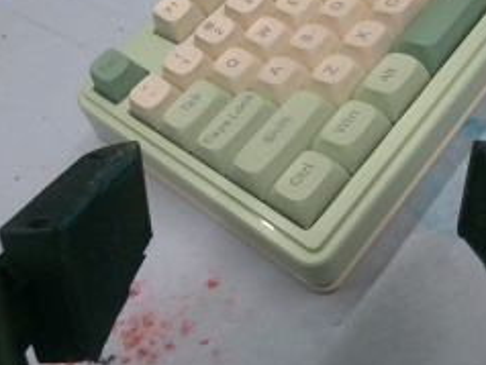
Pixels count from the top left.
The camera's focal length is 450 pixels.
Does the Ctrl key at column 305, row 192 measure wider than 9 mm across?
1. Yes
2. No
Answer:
1
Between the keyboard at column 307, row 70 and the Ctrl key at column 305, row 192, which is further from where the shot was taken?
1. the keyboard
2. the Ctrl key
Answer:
1
